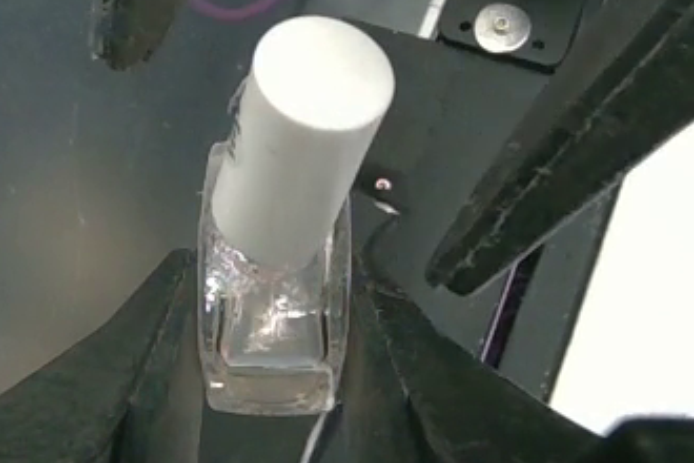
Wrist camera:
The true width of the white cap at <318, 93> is 0.015 m.
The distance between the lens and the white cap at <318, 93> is 0.096 m.
